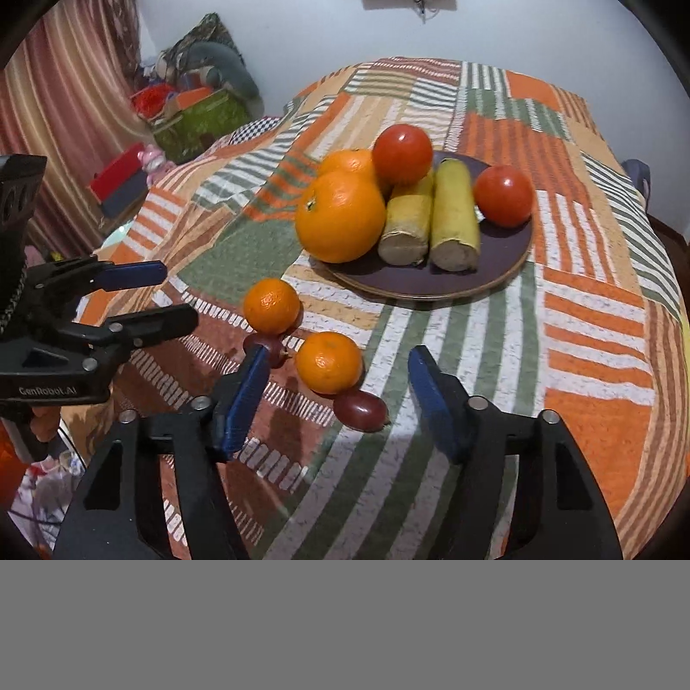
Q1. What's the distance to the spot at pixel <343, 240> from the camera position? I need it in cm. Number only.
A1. 15.9

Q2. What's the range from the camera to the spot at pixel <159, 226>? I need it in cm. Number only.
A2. 30.1

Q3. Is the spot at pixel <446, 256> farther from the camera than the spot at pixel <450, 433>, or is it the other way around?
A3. spot at pixel <446, 256>

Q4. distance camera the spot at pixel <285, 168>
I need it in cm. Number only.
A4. 29.3

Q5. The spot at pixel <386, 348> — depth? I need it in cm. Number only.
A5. 14.9

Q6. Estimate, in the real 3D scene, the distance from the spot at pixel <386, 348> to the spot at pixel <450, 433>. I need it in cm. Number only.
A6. 8.4

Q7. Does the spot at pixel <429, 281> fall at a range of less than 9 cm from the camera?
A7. No

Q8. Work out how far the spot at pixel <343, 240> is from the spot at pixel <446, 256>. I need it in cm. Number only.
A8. 6.6

